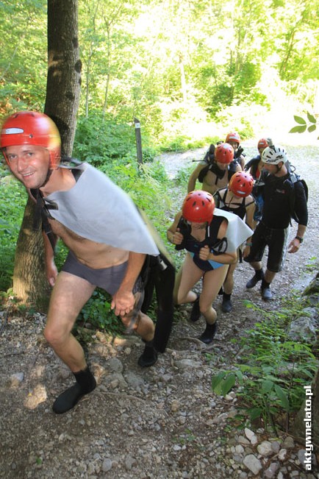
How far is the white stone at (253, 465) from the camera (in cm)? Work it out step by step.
Endpoints: (245, 456), (260, 470)
Real size ≈ 14.6 cm
Size in pixels = √((260 - 245)² + (470 - 456)²) = 21 px
Focal length ≈ 330 px
Depth = focal length · real size / size in pixels = 330 · 14.6 / 21 = 229.4 cm
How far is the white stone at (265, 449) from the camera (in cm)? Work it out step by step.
Endpoints: (256, 449), (272, 449)
Real size ≈ 11.5 cm
Size in pixels = 272 - 256 = 16 px
Depth = focal length · real size / size in pixels = 330 · 11.5 / 16 = 237.2 cm
